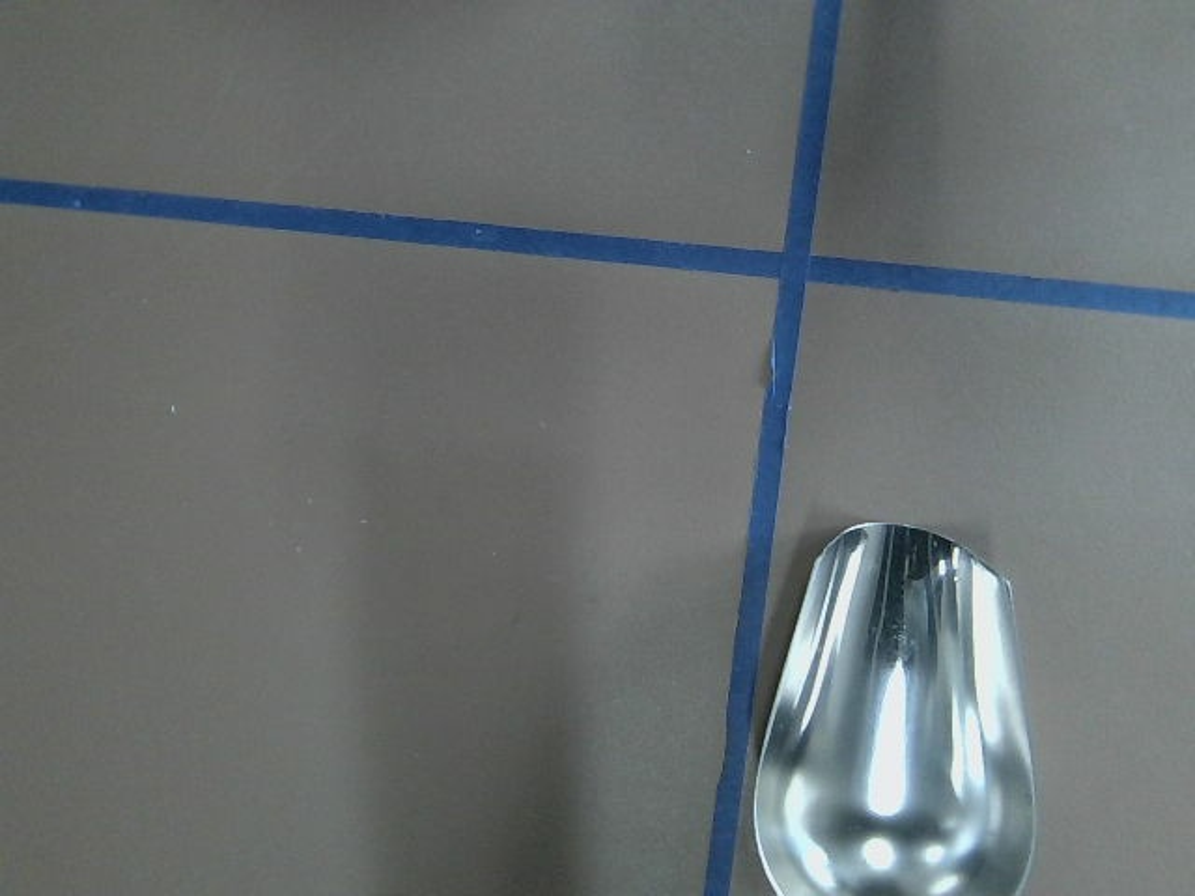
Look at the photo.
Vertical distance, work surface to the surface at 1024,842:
23 mm
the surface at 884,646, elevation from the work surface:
15 mm
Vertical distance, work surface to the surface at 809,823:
20 mm
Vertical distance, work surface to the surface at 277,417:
0 mm
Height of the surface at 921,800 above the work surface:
21 mm
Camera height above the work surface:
338 mm
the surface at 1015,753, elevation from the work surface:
18 mm
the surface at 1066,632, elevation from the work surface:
0 mm
